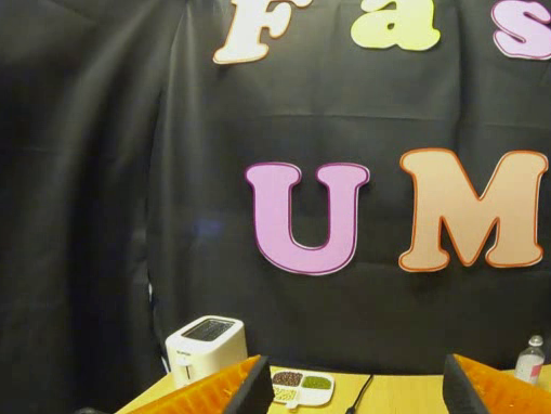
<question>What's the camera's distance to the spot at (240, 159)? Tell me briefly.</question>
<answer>Approximately 907 millimeters.</answer>
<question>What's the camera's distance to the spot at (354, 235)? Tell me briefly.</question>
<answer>Approximately 789 millimeters.</answer>
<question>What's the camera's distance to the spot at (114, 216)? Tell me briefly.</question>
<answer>Approximately 884 millimeters.</answer>
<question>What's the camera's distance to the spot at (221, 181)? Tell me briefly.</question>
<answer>Approximately 928 millimeters.</answer>
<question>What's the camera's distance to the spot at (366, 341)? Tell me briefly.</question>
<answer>Approximately 783 millimeters.</answer>
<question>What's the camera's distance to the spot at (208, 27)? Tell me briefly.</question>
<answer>Approximately 980 millimeters.</answer>
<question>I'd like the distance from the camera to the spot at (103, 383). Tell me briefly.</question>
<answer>770 millimeters.</answer>
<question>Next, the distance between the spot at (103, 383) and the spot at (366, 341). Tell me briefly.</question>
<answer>I'd say 750 millimeters.</answer>
